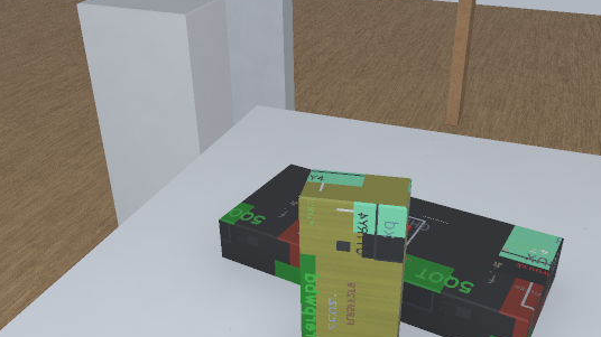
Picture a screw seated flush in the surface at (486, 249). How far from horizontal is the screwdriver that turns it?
About 90°
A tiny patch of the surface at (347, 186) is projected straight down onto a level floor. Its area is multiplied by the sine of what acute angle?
About 90°
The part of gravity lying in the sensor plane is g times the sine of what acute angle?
About 62°
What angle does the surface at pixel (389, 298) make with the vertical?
About 0°
